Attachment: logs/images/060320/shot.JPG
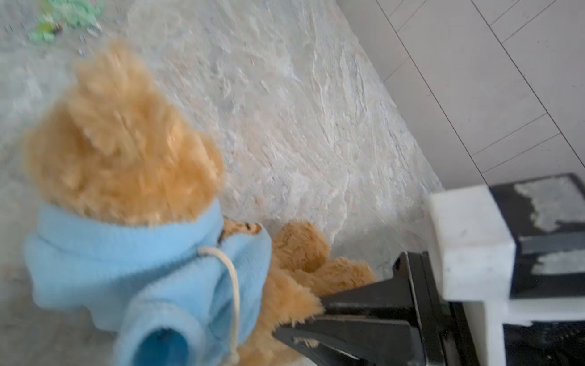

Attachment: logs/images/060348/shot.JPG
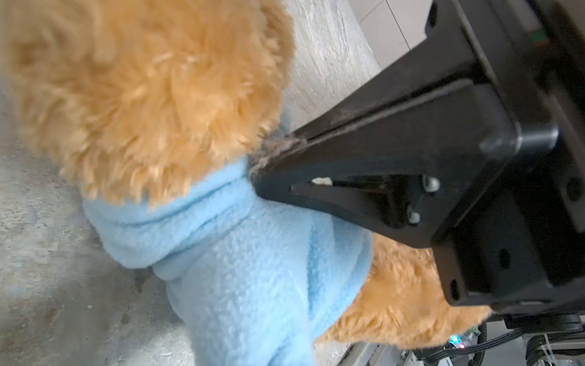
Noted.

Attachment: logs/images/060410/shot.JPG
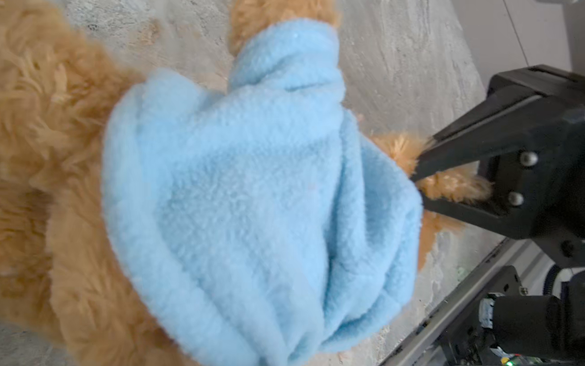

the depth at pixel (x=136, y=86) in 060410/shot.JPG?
7.9 cm
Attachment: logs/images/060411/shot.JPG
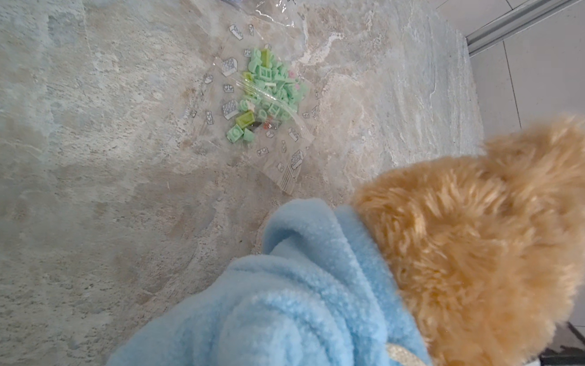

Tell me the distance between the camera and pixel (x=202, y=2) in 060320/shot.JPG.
47.0 cm
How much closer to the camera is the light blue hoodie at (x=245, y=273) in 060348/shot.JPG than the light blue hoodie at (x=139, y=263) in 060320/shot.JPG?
3.5 cm
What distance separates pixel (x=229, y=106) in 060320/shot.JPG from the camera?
40.1 cm
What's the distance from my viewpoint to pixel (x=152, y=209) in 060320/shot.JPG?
12.3 cm
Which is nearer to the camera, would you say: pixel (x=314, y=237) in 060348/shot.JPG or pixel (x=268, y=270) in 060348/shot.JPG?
pixel (x=268, y=270) in 060348/shot.JPG
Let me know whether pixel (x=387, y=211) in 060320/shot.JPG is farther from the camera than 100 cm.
no
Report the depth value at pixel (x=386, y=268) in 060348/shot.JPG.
15.9 cm
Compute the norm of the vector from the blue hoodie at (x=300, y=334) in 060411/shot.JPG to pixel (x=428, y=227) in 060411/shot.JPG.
6.8 cm
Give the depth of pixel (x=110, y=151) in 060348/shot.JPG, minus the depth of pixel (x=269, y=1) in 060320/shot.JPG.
-51.2 cm
